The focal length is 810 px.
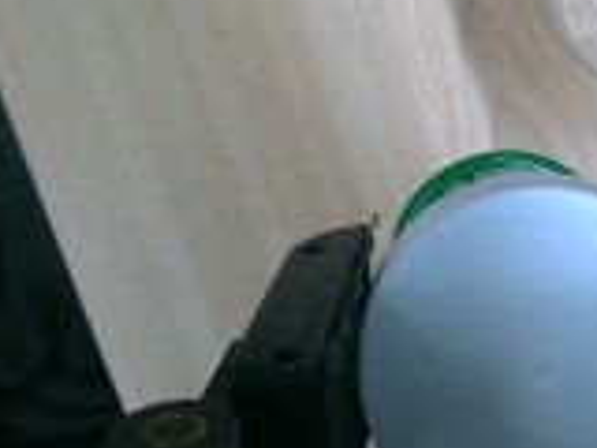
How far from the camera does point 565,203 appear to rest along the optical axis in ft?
0.261

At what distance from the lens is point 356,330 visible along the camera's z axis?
0.087 metres

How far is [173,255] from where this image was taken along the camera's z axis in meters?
0.248

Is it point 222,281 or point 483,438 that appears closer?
point 483,438

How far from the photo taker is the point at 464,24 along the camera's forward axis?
229mm

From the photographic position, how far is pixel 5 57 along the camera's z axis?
9.97 inches

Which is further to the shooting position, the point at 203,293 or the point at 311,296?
the point at 203,293

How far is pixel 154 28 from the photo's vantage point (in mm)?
245

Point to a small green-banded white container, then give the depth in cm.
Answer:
(535, 360), 8.0 cm

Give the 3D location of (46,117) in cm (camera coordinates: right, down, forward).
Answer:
(-7.0, -3.1, 25.2)

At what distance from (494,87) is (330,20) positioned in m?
0.051

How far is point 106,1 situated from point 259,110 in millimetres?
53

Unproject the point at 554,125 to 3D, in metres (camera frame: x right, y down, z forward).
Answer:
(0.074, -0.029, 0.226)

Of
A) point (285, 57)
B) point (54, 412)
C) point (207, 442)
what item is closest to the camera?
point (207, 442)

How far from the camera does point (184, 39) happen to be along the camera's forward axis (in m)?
0.243

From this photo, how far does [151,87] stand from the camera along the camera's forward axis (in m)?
0.246

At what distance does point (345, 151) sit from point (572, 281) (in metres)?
0.161

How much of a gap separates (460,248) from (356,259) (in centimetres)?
1.9
